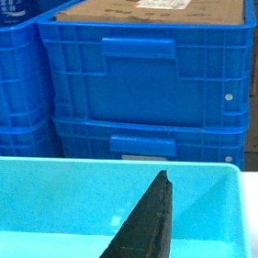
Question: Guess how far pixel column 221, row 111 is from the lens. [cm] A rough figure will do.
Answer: Close to 54 centimetres.

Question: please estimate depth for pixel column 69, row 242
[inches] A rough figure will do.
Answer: It's about 17 inches away.

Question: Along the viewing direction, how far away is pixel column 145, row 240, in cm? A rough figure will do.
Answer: The depth is 8 centimetres.

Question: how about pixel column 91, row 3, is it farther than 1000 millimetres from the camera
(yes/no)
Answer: No

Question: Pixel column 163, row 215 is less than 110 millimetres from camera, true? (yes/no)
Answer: Yes

